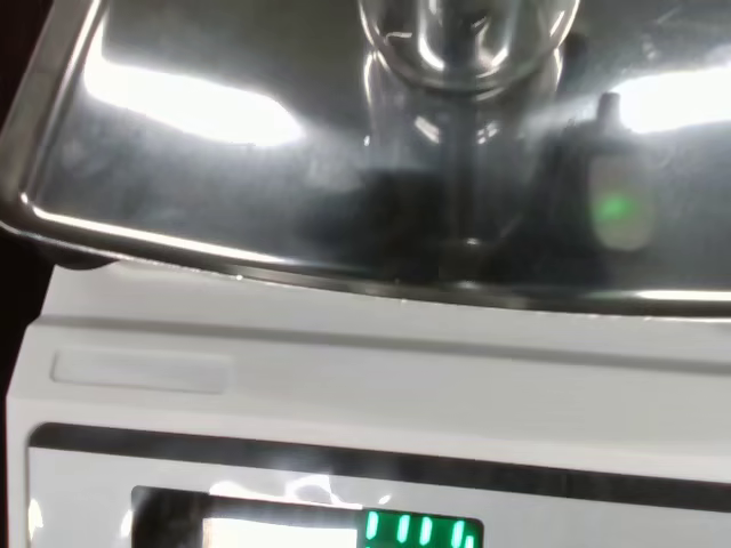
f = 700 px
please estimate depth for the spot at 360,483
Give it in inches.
6.0 inches
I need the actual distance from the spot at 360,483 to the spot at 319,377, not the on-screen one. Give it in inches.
1.0 inches
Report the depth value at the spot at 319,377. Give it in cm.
15.7 centimeters
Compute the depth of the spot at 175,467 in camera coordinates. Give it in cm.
15.6 centimeters
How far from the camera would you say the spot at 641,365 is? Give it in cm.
15.1 centimeters
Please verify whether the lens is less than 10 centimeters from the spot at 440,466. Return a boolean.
false
